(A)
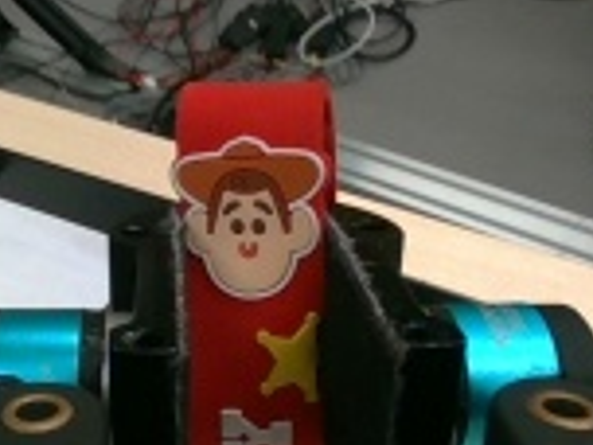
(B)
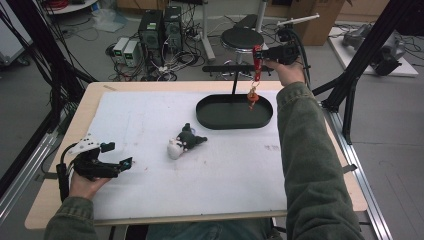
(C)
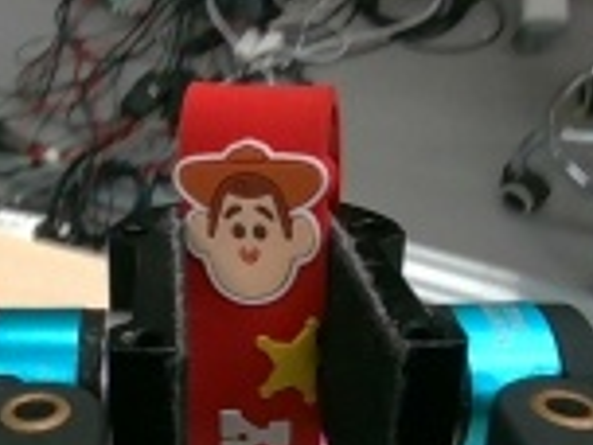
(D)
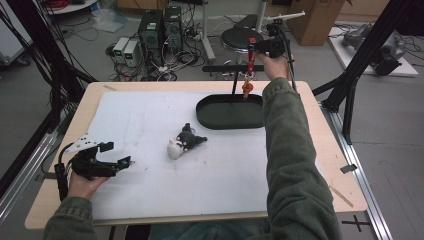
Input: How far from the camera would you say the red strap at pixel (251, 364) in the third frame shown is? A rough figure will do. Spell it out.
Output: Ten centimetres
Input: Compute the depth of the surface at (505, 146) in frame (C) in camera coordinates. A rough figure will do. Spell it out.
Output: One hundred twenty-eight centimetres
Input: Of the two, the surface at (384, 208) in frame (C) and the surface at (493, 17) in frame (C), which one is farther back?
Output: The surface at (493, 17) in frame (C)
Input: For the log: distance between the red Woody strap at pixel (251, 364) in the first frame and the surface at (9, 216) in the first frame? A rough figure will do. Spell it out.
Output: Forty centimetres
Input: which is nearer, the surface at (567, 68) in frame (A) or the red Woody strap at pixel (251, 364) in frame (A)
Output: The red Woody strap at pixel (251, 364) in frame (A)
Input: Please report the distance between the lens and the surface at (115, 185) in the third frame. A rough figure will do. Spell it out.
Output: One hundred thirty centimetres
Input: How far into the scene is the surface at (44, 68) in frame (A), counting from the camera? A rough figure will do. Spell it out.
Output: One hundred forty-eight centimetres
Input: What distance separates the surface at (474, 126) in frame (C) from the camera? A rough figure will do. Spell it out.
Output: One hundred thirty-one centimetres
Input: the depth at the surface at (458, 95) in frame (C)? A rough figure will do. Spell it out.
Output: One hundred thirty-six centimetres
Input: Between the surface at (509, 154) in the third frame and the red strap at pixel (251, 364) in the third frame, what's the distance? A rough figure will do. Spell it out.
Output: One hundred twenty-one centimetres
